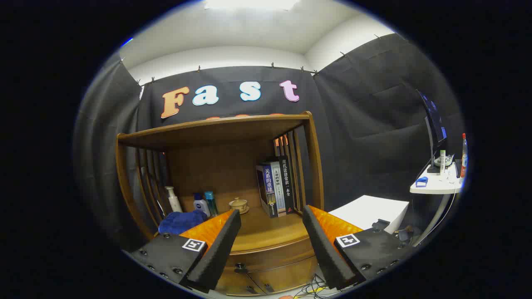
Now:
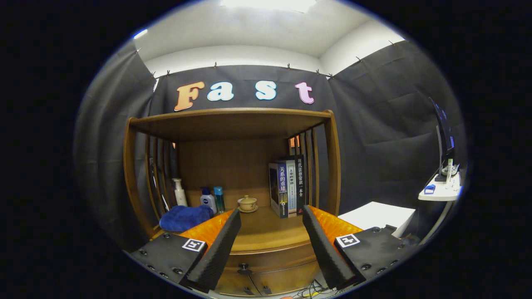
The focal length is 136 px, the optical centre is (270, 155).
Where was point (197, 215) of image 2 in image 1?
[191, 220]
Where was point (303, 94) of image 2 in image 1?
[287, 92]
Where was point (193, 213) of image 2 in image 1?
[187, 219]
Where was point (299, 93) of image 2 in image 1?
[284, 92]
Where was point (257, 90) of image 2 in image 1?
[242, 92]
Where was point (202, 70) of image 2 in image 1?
[186, 74]
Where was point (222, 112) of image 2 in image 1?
[205, 123]
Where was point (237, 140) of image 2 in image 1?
[222, 145]
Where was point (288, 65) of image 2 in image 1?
[272, 64]
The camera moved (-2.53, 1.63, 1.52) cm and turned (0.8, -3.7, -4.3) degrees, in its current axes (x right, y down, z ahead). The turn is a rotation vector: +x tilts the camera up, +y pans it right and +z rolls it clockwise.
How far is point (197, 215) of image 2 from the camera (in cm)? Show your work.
Same point in image 1: (191, 220)
Lens distortion: too large to triangulate
Depth by eye ≈ 34.8 cm
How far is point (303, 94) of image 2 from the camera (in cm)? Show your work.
Same point in image 1: (287, 92)
Lens distortion: too large to triangulate
Depth by eye ≈ 144.7 cm
